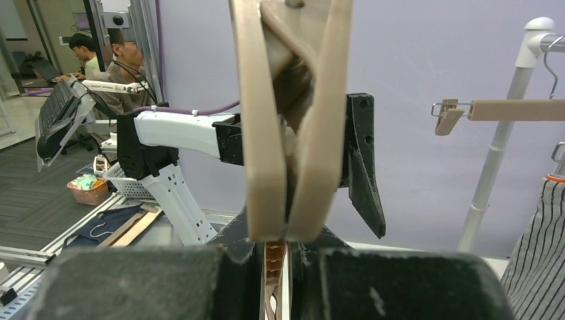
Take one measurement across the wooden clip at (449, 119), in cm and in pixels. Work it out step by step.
Real span: about 5.2 cm
Edges: (445, 134), (455, 98)
Apparent span = sqrt((455 - 445)^2 + (134 - 98)^2) = 37 px
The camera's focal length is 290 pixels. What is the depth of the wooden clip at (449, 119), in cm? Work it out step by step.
Depth = focal length * real span / apparent span = 290 * 5.2 / 37 = 40.8 cm
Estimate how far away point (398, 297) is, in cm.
3.1
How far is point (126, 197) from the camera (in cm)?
100.1
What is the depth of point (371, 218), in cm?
23.5
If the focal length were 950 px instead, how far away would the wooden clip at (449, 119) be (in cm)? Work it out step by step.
Depth = focal length * real span / apparent span = 950 * 5.2 / 37 = 133.5 cm
